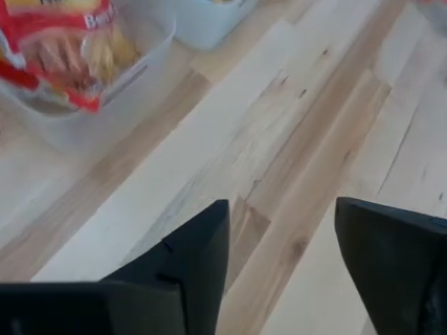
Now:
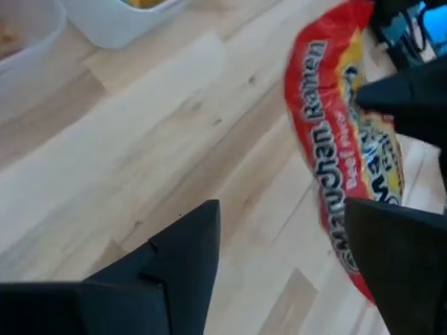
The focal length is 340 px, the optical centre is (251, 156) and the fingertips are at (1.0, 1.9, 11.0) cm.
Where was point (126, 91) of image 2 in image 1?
[225, 79]
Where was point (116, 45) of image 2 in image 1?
[210, 45]
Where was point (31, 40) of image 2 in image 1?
[156, 43]
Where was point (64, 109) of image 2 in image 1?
[182, 101]
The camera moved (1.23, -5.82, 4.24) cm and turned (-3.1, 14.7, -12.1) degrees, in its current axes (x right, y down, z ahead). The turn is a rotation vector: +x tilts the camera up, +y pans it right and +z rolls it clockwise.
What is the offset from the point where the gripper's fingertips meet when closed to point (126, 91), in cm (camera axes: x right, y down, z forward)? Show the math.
Match in image 1: (225, 79)
Lens distortion: small
With the camera's turn undone = (225, 79) rotated by (3.1, -14.7, 12.1) degrees = (153, 42)
Parallax in y = 42 - 91 = -49 px
Pixels from centre = 42 - 156 = -114 px
Depth = (focal length * move down - pixels from centre * move ahead) / parallax = (340 * (-5.82) - (-114) * 4.24) / (-49) = (-1978.8 - (-483.36)) / (-49) = -1495.44 / (-49) = 30.5 cm
Right of the camera = (x - centre x) * depth / focal length = (126 - 251) * 30.5 / 340 = -11.2 cm
Down from the camera = (y - centre y) * depth / focal length = (91 - 156) * 30.5 / 340 = -5.8 cm
Offset = (right, down, depth) - fingertips = (-11.2, -5.8, 30.5) - (1.0, 1.9, 11.0) = (-12.2, -7.7, 19.5) cm
Is that point where the fingertips would close? no
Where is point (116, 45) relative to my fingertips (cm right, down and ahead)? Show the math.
Match in image 1: (210, 45)
Lens distortion: small
With the camera's turn undone = (210, 45) rotated by (3.1, -14.7, 12.1) degrees = (144, 1)
Parallax in y = 1 - 45 = -44 px
Pixels from centre = 1 - 156 = -155 px
Depth = (focal length * move down - pixels from centre * move ahead) / parallax = (340 * (-5.82) - (-155) * 4.24) / (-44) = (-1978.8 - (-657.2)) / (-44) = -1321.6 / (-44) = 30.0 cm
Right of the camera = (x - centre x) * depth / focal length = (116 - 251) * 30.0 / 340 = -11.9 cm
Down from the camera = (y - centre y) * depth / focal length = (45 - 156) * 30.0 / 340 = -9.8 cm
Offset = (right, down, depth) - fingertips = (-11.9, -9.8, 30.0) - (1.0, 1.9, 11.0) = (-12.9, -11.7, 19.0) cm
Is that point where the fingertips would close? no
